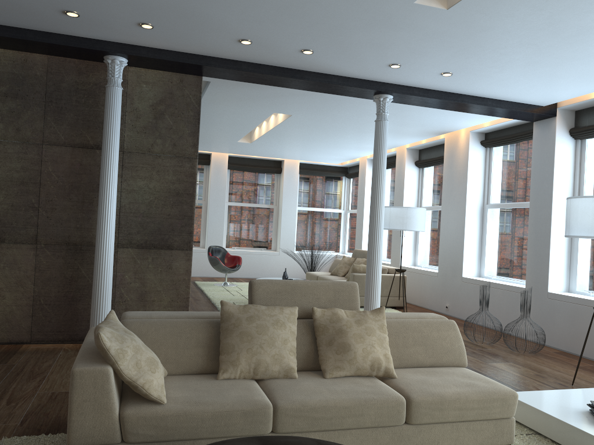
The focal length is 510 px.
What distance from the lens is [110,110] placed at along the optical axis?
5.06 m

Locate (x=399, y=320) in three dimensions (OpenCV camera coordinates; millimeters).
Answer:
(737, 699, 3680)

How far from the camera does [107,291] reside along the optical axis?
16.6 ft

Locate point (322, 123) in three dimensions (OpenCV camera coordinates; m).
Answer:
(0.41, -1.58, 8.23)

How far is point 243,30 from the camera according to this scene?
177 inches

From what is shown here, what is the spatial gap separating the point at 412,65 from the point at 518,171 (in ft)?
11.0

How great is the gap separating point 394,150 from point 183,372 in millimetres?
8370

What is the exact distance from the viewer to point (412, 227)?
7942 mm

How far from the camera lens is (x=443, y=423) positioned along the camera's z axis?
3.01 m

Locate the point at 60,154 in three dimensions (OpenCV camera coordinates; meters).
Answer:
(-2.39, -0.69, 5.20)

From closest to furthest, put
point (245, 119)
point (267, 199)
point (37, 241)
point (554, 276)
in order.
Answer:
point (37, 241)
point (554, 276)
point (245, 119)
point (267, 199)

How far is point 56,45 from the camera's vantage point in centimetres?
483

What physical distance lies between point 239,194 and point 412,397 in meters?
10.4

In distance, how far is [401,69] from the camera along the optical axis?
5307mm

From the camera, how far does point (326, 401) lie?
281 cm

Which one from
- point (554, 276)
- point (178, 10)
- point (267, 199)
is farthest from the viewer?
point (267, 199)

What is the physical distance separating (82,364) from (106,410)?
0.82ft

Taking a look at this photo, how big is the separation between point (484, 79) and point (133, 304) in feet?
14.5

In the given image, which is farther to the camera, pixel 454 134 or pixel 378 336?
pixel 454 134

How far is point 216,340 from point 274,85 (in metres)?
3.45

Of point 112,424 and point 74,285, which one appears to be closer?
point 112,424

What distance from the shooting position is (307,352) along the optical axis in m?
3.33
